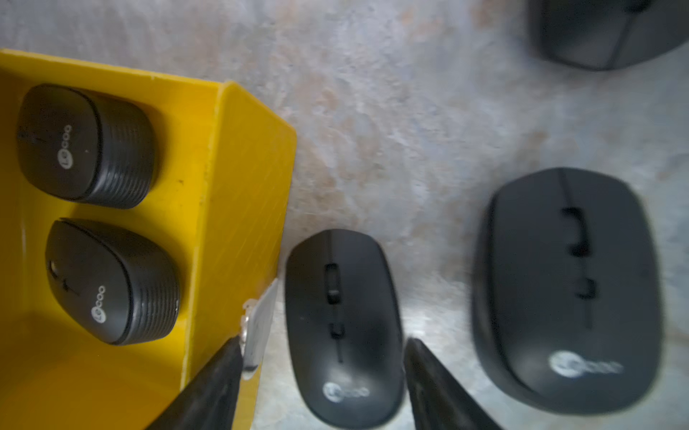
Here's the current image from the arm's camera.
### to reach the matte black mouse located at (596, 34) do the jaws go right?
yes

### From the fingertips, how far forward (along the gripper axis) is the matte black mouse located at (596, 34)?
Something like 1.9 inches.

